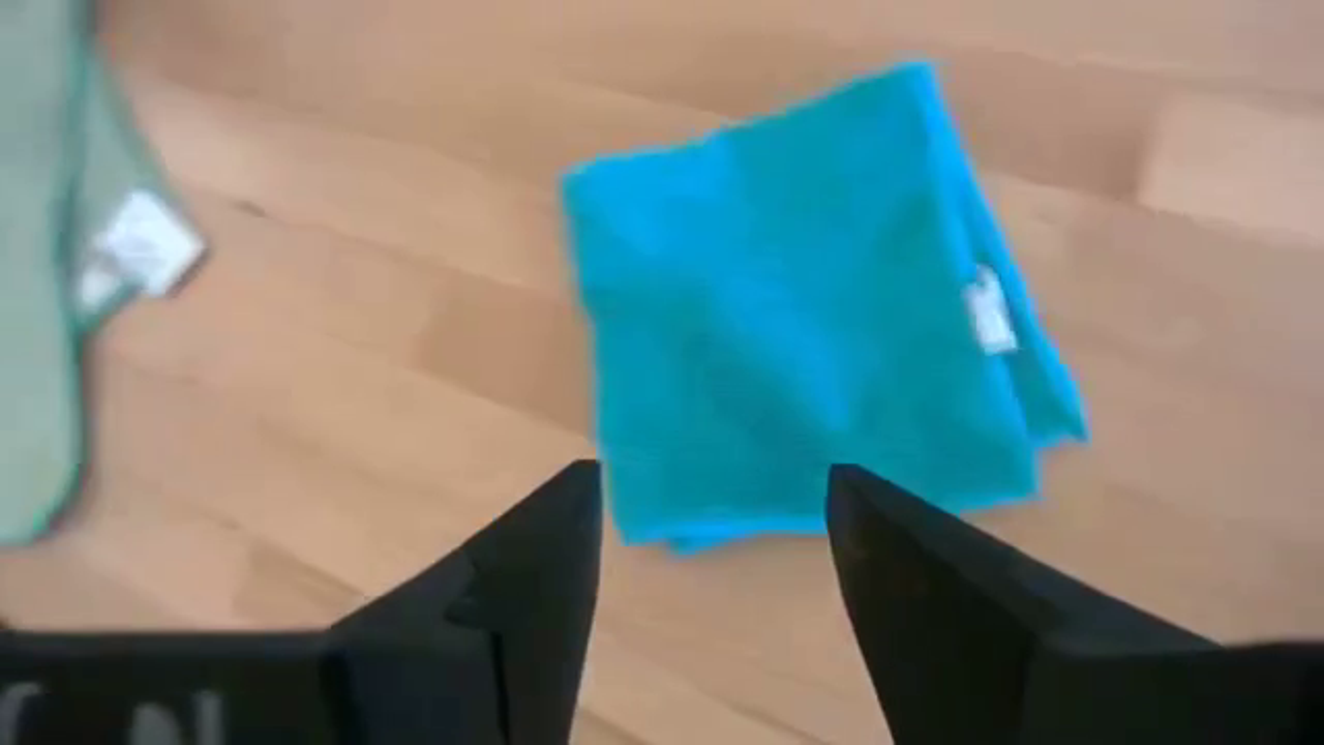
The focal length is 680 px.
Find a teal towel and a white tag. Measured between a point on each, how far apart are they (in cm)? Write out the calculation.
Teal towel: at (789, 245), depth ≈ 25.2 cm
White tag: at (149, 241), depth ≈ 33.7 cm
Offset across the image ≈ 30.7 cm
Depth offset = 33.7 − 25.2 = 8.5 cm
Straight-line distance = √(offset across the image² + depth offset²) = √(30.7² + 8.5²) = 31.9 cm
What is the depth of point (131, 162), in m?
0.35
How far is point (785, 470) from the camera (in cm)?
24.0
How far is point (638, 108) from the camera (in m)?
0.28
